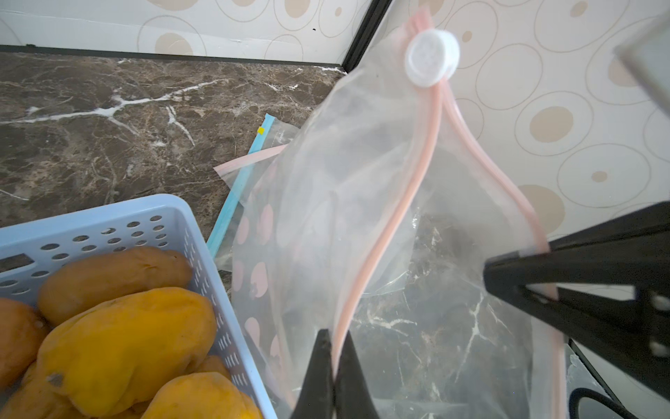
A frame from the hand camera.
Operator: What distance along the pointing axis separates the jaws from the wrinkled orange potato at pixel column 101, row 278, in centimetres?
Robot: The wrinkled orange potato at pixel column 101, row 278 is 6.4 cm ahead.
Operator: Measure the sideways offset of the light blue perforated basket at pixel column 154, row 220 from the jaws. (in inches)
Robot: Just about 5.8 in to the left.
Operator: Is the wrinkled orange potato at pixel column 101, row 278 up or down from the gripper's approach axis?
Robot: To aim directly at the wrinkled orange potato at pixel column 101, row 278, the end effector must shift, in its own frame, down.
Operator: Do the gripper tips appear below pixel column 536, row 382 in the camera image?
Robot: No.
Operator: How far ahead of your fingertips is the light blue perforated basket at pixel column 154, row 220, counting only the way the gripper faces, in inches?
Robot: I'd say 4.2 in.
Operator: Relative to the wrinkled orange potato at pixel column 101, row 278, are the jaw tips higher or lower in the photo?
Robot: The jaw tips are lower in the photo.
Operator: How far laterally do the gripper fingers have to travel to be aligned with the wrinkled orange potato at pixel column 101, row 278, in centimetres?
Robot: About 16.3 cm to the left, I think.
